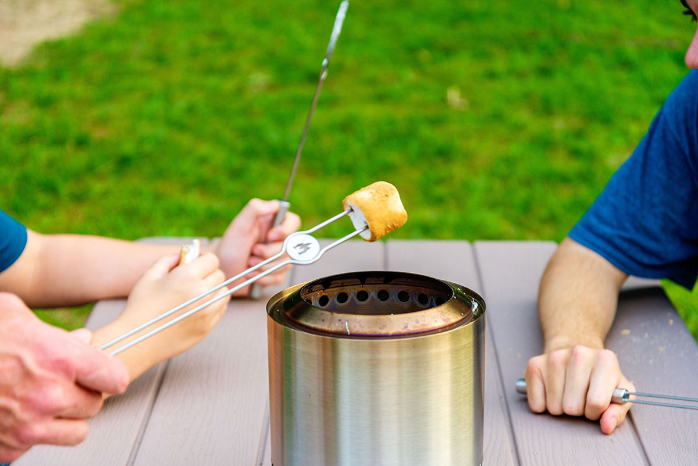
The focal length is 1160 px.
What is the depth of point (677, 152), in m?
1.30
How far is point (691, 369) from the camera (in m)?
1.15
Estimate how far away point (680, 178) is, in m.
1.30
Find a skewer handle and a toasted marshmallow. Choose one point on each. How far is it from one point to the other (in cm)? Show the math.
Skewer handle: at (614, 398), depth ≈ 104.4 cm
Toasted marshmallow: at (376, 210), depth ≈ 86.9 cm
Difference across the image ≈ 27.5 cm
Depth difference = 104.4 − 86.9 = 17.5 cm
Total distance = √(difference across the image² + depth difference²) = √(27.5² + 17.5²) = 32.6 cm
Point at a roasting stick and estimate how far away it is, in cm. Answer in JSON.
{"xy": [300, 248], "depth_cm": 86.9}
